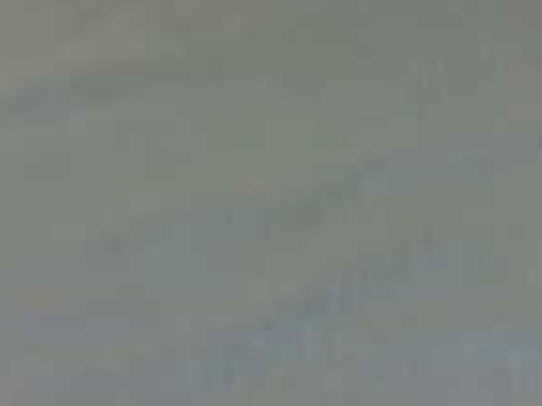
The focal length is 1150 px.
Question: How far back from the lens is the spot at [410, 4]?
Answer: Depth: 52.7 centimeters.

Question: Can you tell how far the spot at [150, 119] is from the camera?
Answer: Depth: 48.9 centimeters.

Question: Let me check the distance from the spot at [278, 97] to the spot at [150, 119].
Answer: Just about 5.6 centimeters.

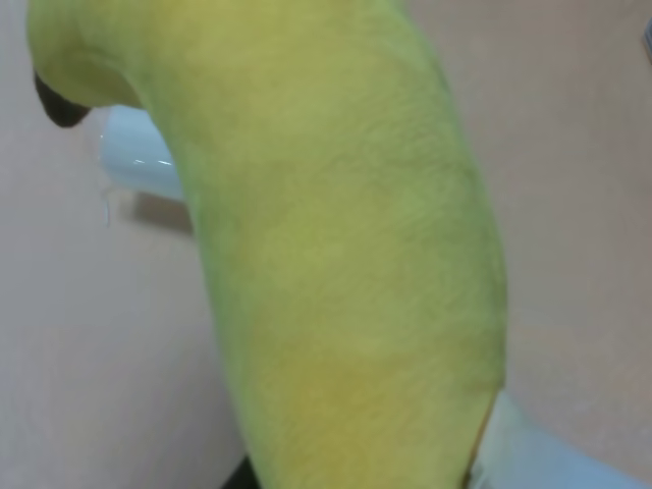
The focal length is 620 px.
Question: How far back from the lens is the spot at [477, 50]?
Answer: Depth: 35.1 centimeters.

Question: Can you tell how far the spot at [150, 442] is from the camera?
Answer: Depth: 30.7 centimeters.

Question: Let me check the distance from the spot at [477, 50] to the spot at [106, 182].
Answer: Just about 22.3 centimeters.

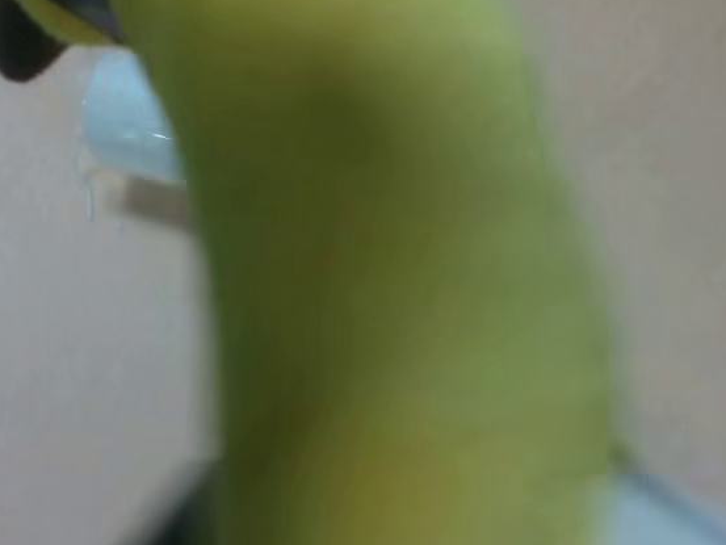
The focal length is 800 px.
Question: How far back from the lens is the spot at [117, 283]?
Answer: Depth: 33.5 centimeters.

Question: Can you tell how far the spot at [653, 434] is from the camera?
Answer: Depth: 28.6 centimeters.

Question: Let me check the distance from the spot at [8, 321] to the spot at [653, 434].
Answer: Just about 25.9 centimeters.

